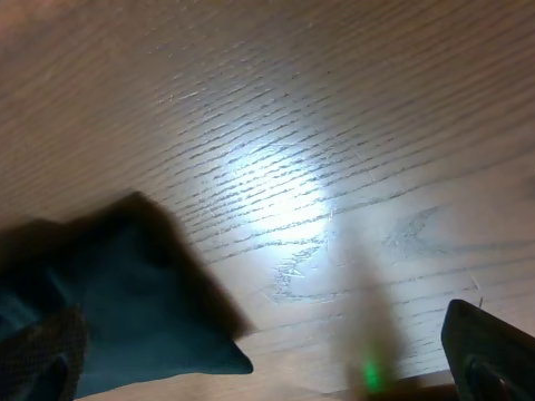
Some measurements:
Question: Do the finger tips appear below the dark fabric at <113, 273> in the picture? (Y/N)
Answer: Y

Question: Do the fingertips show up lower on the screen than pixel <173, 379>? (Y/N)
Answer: N

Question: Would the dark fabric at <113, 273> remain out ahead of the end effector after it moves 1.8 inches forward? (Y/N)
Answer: Y

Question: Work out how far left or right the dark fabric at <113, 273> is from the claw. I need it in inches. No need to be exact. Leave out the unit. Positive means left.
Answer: +4

